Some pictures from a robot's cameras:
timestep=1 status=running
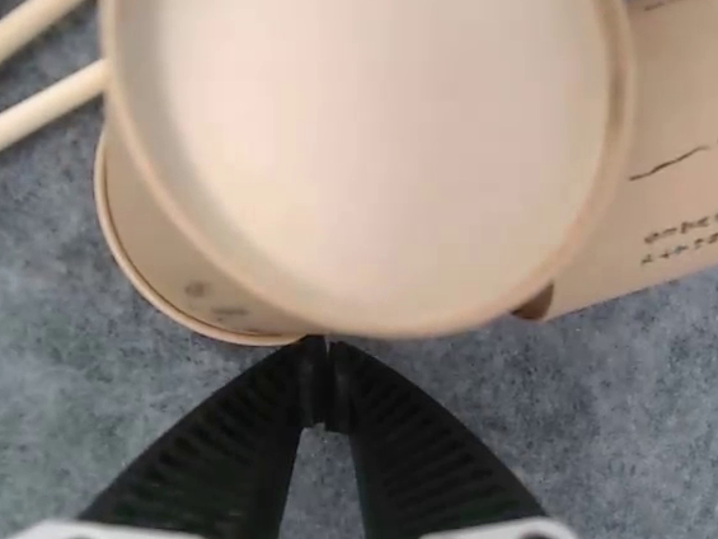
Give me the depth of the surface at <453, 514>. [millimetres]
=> 84 millimeters
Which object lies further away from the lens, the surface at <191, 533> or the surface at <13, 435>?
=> the surface at <13, 435>
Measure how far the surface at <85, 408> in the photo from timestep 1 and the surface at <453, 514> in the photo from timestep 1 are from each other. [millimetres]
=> 83 millimeters
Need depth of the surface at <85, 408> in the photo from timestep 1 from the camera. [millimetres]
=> 124 millimeters
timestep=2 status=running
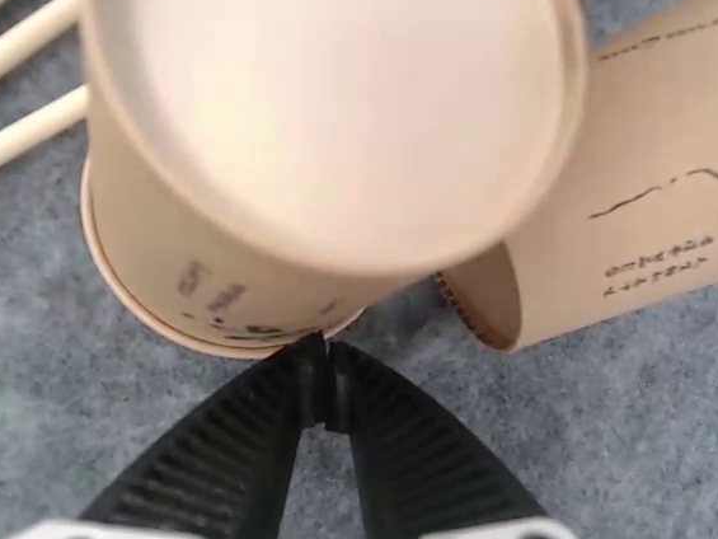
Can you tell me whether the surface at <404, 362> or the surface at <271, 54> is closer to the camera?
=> the surface at <271, 54>
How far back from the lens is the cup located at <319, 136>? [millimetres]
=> 63 millimeters
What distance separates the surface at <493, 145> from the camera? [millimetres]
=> 69 millimeters
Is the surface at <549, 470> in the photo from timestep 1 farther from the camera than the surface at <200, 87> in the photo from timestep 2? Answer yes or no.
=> yes
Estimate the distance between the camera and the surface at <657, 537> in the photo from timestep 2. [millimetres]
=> 176 millimeters
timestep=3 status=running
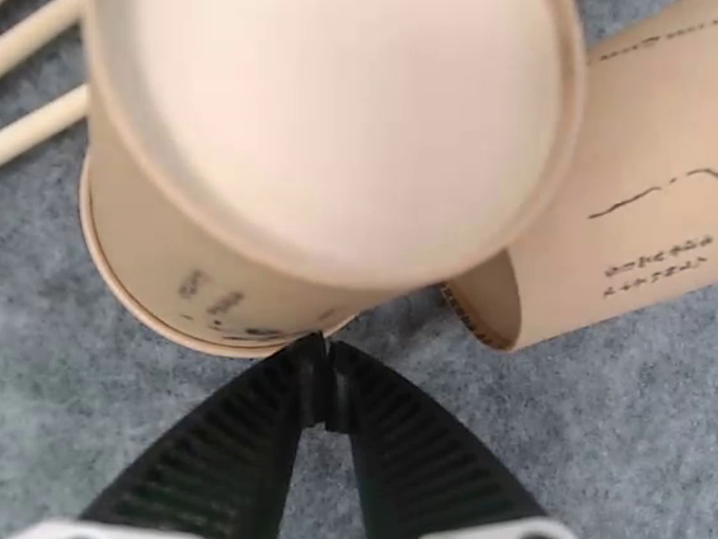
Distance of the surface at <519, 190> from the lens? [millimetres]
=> 72 millimeters
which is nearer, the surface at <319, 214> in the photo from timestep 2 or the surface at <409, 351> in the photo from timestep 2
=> the surface at <319, 214> in the photo from timestep 2
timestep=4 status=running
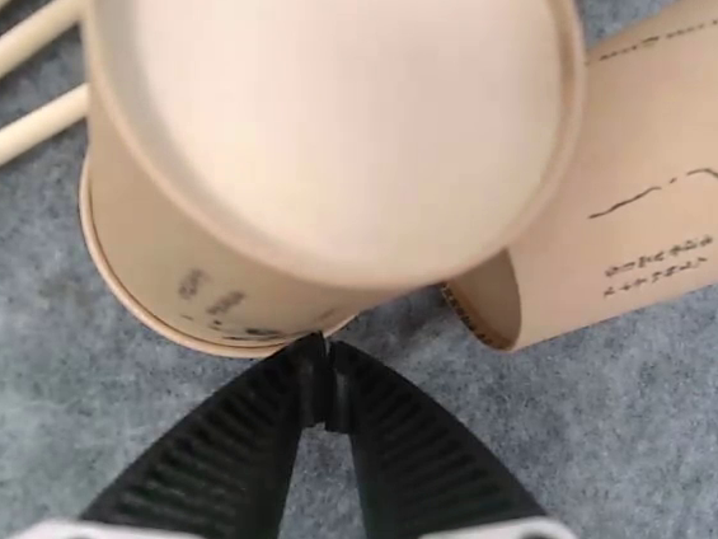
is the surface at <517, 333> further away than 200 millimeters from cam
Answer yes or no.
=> no
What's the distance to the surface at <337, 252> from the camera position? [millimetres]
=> 65 millimeters
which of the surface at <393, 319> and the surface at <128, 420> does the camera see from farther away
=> the surface at <393, 319>
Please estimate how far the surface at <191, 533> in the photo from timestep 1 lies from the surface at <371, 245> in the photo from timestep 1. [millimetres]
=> 47 millimeters
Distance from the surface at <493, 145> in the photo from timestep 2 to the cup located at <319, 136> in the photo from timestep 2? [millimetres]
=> 22 millimeters
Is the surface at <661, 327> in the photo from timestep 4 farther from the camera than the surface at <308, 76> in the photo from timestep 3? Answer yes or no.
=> yes
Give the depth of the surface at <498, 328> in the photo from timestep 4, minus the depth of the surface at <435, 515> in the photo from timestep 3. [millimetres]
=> 42 millimeters
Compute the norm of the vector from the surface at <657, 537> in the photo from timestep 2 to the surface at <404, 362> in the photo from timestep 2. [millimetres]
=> 101 millimeters
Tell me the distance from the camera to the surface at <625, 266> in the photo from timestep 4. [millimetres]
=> 111 millimeters
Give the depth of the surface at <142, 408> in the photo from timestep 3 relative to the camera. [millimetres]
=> 131 millimeters
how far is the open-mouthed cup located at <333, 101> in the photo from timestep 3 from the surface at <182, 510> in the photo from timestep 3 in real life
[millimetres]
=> 60 millimeters
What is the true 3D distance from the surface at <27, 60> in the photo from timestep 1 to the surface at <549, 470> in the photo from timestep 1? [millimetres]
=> 162 millimeters
